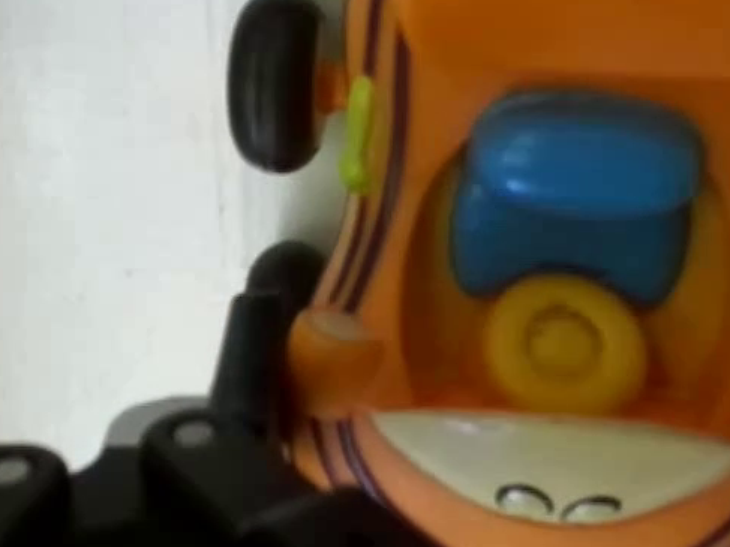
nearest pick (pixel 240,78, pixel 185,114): pixel 240,78
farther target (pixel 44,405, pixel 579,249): pixel 44,405
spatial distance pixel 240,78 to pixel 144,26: 4 centimetres
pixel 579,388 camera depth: 14 centimetres
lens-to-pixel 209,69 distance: 19 centimetres
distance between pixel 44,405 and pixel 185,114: 7 centimetres
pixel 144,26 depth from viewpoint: 19 centimetres
